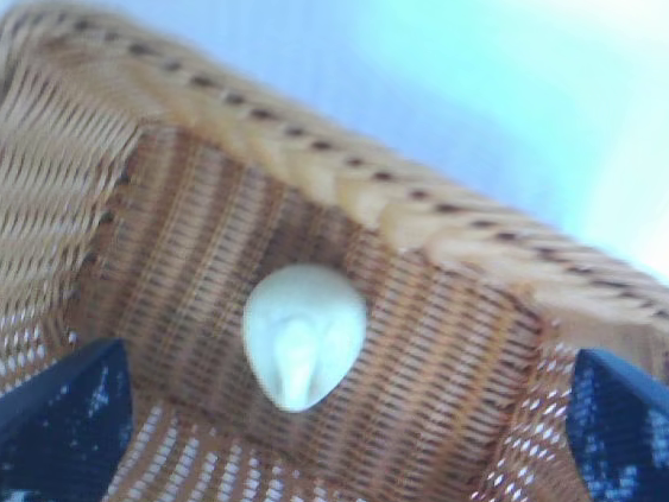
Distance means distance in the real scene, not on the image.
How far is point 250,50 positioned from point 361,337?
141 millimetres

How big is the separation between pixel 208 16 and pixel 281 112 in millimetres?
111

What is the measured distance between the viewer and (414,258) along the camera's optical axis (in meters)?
0.289

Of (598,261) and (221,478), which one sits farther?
(221,478)

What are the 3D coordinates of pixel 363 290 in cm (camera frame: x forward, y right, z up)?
(29.0, 1.4, -1.9)

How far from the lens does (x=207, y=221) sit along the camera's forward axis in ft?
0.947

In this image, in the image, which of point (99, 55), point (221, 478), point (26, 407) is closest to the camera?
point (26, 407)

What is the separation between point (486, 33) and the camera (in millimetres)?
273

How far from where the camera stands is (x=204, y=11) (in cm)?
27.6

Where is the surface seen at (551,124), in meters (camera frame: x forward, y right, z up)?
(0.277, 0.100, 0.059)

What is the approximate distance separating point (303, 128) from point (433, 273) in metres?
0.120

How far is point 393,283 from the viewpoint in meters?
0.289

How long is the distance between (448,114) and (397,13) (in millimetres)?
51

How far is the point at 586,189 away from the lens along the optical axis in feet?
0.921

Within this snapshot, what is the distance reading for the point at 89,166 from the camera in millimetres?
265

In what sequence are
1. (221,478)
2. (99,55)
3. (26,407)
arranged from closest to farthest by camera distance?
(26,407) → (99,55) → (221,478)

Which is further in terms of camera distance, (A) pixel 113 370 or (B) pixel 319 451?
(B) pixel 319 451

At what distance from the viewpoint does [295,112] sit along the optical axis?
0.195m

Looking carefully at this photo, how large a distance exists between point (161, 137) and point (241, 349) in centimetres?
10.7

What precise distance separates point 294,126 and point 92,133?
0.104 meters

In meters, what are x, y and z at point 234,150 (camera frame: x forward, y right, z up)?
(0.274, -0.045, 0.045)

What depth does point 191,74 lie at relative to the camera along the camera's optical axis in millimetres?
193
